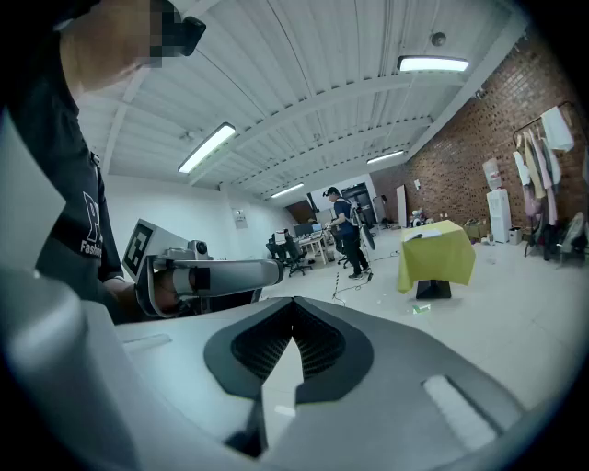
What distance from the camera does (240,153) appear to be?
8.298 feet

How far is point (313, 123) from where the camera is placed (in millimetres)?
2211

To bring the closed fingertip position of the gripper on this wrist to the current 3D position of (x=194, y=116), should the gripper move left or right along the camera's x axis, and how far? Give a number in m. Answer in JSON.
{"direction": "left", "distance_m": 1.344}

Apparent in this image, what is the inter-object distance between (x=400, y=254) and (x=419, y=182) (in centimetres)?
448.5

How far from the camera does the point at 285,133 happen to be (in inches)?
92.34

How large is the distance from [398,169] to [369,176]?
1322 millimetres

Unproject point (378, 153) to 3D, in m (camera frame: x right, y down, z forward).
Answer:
(2.856, -2.657, 3.982)

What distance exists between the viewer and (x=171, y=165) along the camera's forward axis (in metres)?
1.966

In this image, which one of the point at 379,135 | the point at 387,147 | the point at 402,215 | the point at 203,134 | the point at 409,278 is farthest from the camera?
the point at 402,215

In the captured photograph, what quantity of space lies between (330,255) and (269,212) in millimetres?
2851

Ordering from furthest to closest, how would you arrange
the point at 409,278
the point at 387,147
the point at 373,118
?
the point at 387,147
the point at 373,118
the point at 409,278

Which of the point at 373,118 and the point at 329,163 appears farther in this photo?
the point at 329,163

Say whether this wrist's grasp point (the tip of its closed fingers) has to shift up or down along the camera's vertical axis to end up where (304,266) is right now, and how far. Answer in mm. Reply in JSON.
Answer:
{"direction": "down", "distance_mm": 917}

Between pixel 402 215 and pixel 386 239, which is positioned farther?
pixel 402 215

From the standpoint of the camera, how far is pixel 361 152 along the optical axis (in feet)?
12.483

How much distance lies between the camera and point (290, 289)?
2.778 meters

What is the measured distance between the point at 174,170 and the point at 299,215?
14.788 feet

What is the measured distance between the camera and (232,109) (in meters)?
1.450

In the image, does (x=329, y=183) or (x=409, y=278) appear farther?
(x=329, y=183)

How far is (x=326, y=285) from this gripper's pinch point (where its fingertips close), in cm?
263.3

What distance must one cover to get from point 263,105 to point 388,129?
2882 mm

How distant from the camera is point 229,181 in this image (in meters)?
3.566

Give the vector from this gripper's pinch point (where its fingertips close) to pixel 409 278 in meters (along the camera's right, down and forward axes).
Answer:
(1.157, 0.428, 1.028)

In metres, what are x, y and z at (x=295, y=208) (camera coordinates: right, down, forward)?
(0.030, -0.940, 5.765)

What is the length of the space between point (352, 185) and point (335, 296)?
17.898 ft

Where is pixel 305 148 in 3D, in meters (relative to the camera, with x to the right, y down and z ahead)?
(0.236, -1.963, 3.035)

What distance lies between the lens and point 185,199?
2.456 m
